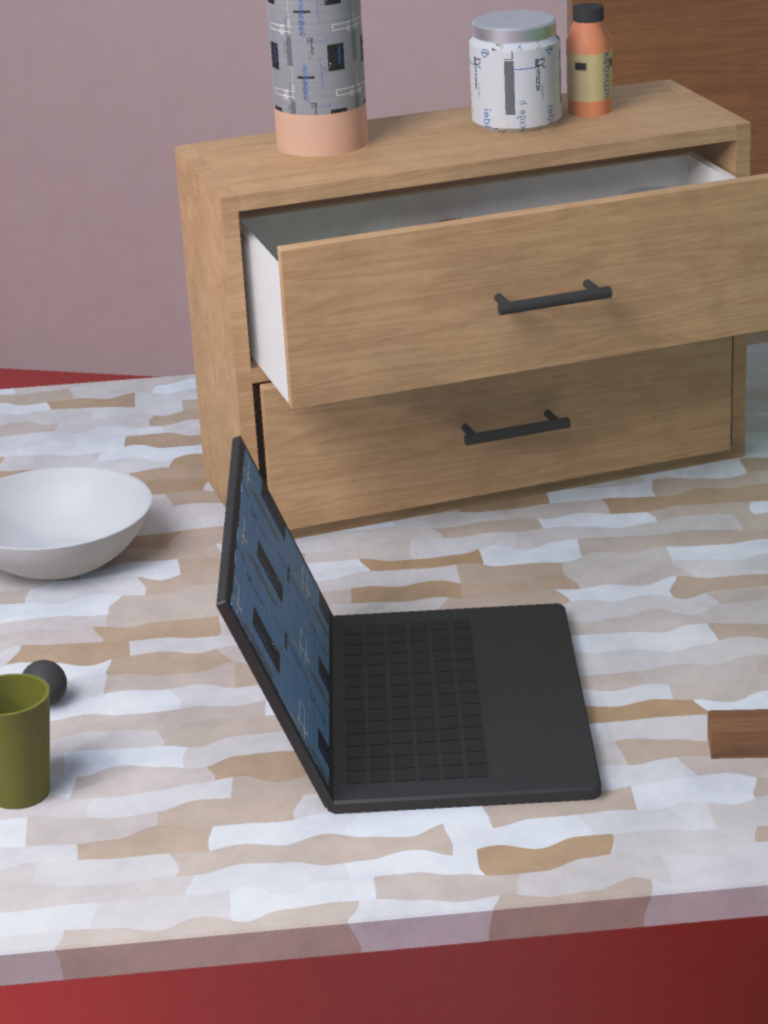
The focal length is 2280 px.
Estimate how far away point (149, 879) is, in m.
1.690
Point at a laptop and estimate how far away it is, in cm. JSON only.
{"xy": [402, 681], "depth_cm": 191.5}
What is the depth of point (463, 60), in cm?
464.1
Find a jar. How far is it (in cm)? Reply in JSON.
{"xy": [515, 71], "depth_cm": 216.3}
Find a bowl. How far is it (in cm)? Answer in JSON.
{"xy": [68, 519], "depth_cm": 224.4}
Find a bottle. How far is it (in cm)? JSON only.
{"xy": [589, 62], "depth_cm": 221.0}
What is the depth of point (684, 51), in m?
3.245
